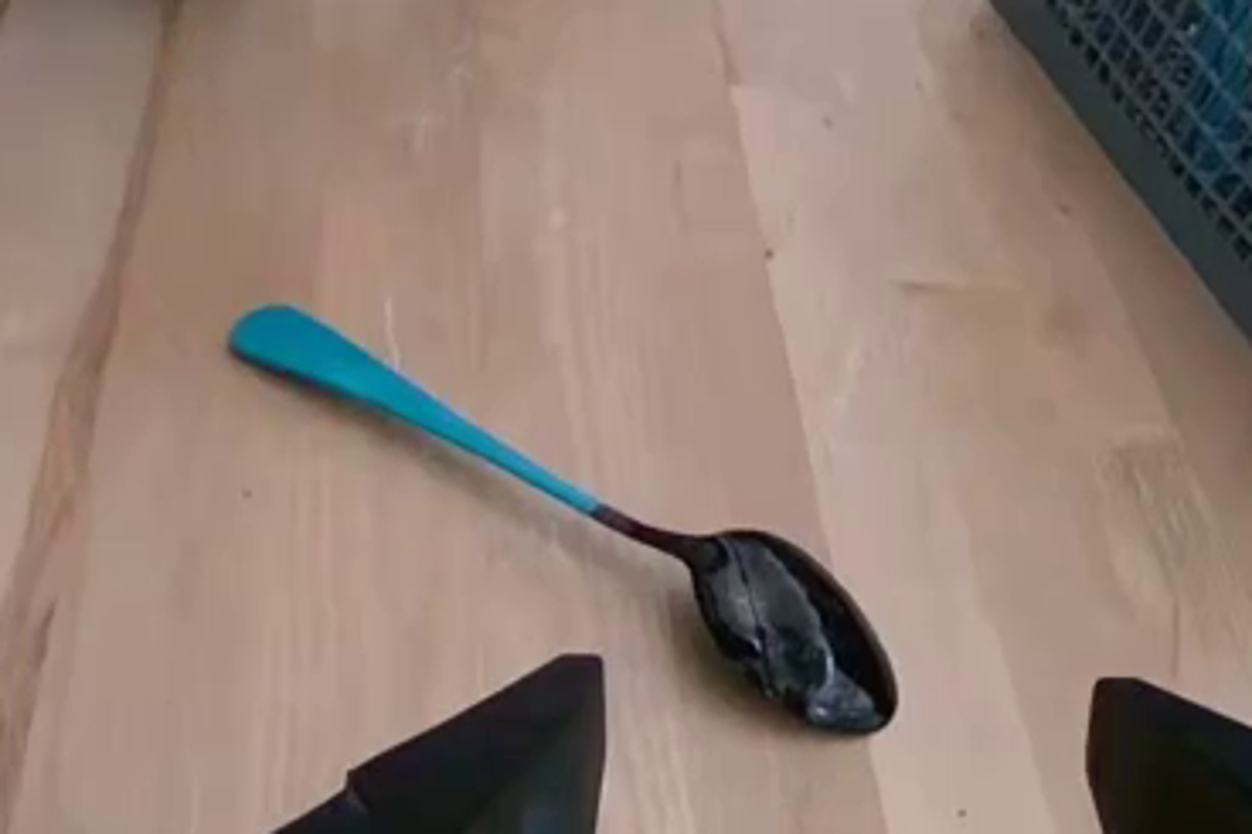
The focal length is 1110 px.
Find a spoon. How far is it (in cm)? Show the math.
Pixel: (784, 617)
Endpoints: (298, 310), (896, 695)
Size in pixels = √((896 - 298)² + (695 - 310)²) = 711 px
Actual size ≈ 18.6 cm
Depth = focal length × actual size / size in pixels = 1110 × 18.6 / 711 = 29.0 cm
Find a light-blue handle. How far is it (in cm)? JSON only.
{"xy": [284, 342], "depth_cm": 28.6}
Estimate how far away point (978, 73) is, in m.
0.471
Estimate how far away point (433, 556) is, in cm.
27.3
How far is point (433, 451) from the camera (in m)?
0.289
